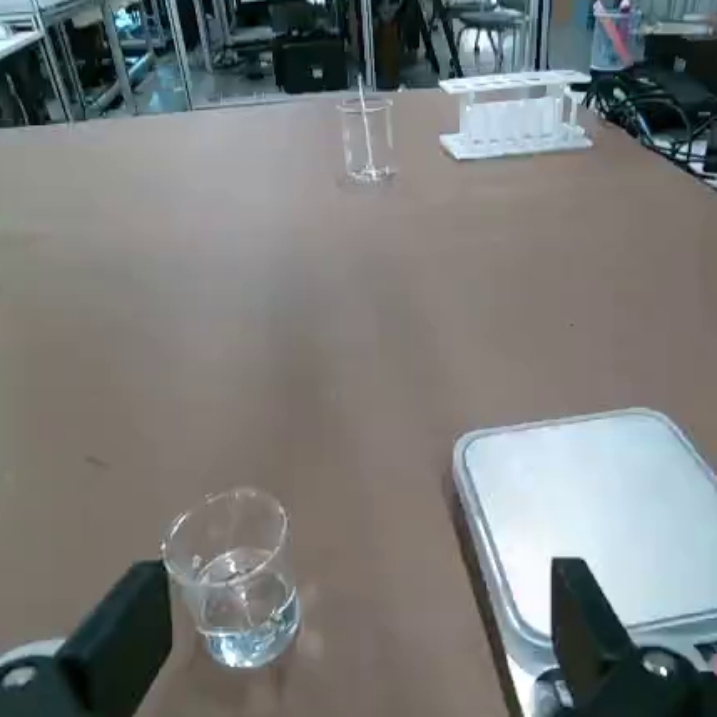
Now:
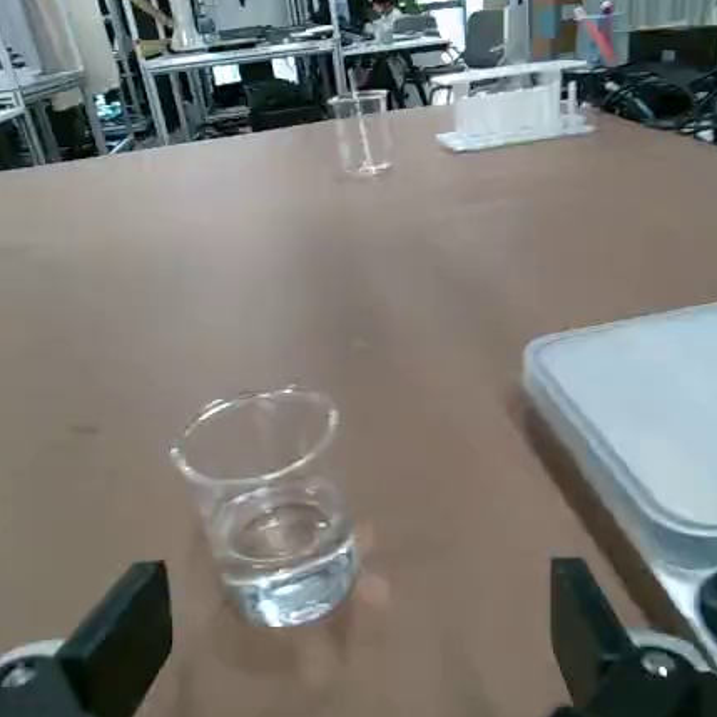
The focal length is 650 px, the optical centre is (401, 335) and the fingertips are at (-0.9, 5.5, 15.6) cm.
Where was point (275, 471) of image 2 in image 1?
[240, 547]
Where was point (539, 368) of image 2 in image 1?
[463, 465]
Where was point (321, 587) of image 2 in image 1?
[269, 641]
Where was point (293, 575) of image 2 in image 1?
[247, 634]
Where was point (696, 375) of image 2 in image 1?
[584, 490]
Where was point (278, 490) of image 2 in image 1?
[242, 561]
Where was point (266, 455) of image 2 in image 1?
[235, 538]
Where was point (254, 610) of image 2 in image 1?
[217, 654]
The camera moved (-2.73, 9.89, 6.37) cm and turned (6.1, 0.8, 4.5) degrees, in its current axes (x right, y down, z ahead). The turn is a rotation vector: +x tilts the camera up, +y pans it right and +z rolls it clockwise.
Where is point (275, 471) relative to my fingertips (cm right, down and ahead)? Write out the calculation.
Same point in image 1: (240, 547)
Lens distortion: small
Without the rotation = (240, 547) rotated by (-6.1, -0.8, -4.5) degrees = (244, 641)
Disparity in y = 641 - 471 = 170 px
Pixels from centre = 641 - 335 = 306 px
Depth = (focal length * move down - pixels from centre * move ahead) / disparity = (650 * 9.89 - 306 * 6.37) / 170 = (6428.5 - 1949.22) / 170 = 4479.28 / 170 = 26.3 cm
Right of the camera = (x - centre x) * depth / focal length = (275 - 401) * 26.3 / 650 = -5.1 cm
Down from the camera = (y - centre y) * depth / focal length = (471 - 335) * 26.3 / 650 = 5.5 cm
Offset = (right, down, depth) - fingertips = (-5.1, 5.5, 26.3) - (-0.9, 5.5, 15.6) = (-4.2, 0.0, 10.7) cm
Between the fingers? no
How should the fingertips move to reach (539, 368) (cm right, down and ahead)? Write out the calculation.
Same point in image 1: (463, 465)
Lens distortion: small
Without the rotation = (463, 465) rotated by (-6.1, -0.8, -4.5) degrees = (468, 533)
Disparity in y = 533 - 368 = 165 px
Pixels from centre = 533 - 335 = 198 px
Depth = (focal length * move down - pixels from centre * move ahead) / disparity = (650 * 9.89 - 198 * 6.37) / 165 = (6428.5 - 1261.26) / 165 = 5167.24 / 165 = 31.3 cm
Right of the camera = (x - centre x) * depth / focal length = (539 - 401) * 31.3 / 650 = 6.6 cm
Down from the camera = (y - centre y) * depth / focal length = (368 - 335) * 31.3 / 650 = 1.6 cm
Offset = (right, down, depth) - fingertips = (6.6, 1.6, 31.3) - (-0.9, 5.5, 15.6) = (7.5, -3.9, 15.7) cm
Between the fingers? no
